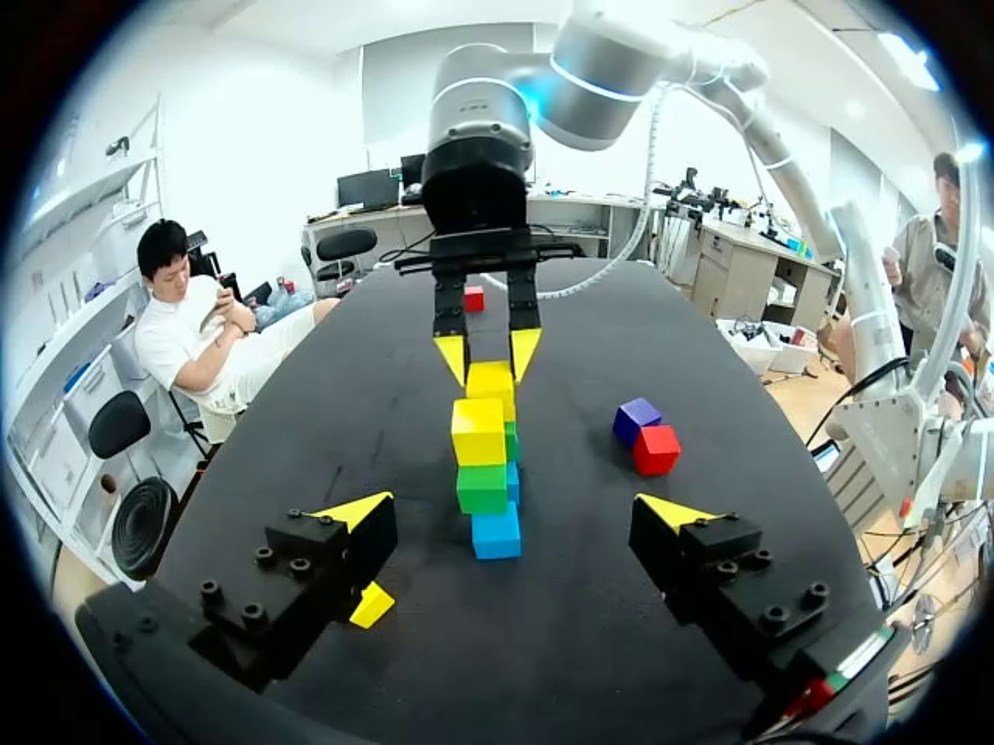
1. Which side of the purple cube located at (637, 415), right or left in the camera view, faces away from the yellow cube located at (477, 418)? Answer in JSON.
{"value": "right"}
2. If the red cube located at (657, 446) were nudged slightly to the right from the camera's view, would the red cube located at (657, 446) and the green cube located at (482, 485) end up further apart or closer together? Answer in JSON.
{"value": "further apart"}
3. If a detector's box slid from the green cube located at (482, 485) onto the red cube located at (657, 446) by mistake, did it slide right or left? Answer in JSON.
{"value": "right"}
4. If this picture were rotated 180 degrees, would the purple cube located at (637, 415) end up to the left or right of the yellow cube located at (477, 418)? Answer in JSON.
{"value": "left"}
